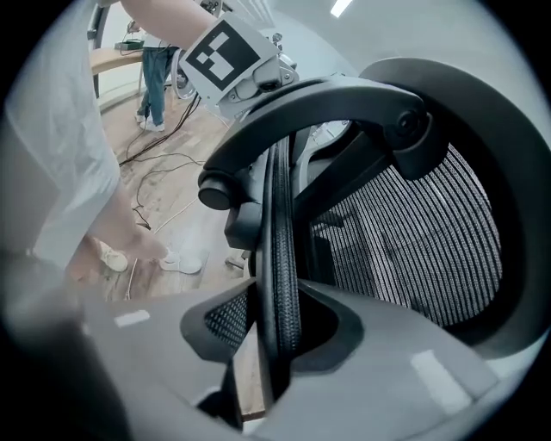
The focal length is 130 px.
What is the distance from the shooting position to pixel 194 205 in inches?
39.17

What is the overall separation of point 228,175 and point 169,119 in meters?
2.060

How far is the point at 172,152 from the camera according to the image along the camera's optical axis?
1036 millimetres

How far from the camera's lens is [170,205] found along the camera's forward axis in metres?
0.868

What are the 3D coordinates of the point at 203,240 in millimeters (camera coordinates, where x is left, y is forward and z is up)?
(560, 930, -192)

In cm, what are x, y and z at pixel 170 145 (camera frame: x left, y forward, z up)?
(110.8, 104.3, 74.0)

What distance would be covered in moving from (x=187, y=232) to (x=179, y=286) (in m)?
0.391

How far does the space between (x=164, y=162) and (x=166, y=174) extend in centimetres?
15.6

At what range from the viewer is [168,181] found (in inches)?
36.36

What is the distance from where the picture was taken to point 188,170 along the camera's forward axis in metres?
1.081

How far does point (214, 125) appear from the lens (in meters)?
1.579

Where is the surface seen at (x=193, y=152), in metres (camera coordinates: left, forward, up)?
(0.892, 1.190, 0.699)

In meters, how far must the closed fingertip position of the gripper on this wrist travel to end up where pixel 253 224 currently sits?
0.048

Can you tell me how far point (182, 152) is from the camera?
3.632 ft

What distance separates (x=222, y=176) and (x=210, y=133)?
1.919 meters

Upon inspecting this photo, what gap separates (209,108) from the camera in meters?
1.684

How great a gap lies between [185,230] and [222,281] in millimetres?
479

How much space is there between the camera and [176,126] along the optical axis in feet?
3.853

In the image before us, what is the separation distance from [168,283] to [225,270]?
1.376 ft
